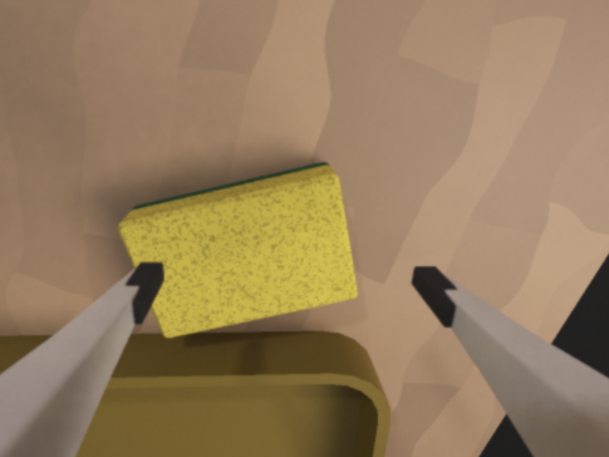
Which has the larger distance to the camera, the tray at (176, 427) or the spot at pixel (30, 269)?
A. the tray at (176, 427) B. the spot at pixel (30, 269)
A
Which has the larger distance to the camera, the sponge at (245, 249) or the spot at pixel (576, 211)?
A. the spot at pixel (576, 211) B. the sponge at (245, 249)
A
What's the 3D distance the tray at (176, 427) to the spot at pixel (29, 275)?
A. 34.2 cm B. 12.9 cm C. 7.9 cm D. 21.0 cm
B
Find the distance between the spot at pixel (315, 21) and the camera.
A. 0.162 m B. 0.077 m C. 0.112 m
A
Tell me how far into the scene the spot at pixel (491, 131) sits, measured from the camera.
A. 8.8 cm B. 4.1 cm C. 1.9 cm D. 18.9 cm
D
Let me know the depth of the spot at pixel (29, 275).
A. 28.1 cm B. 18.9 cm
B
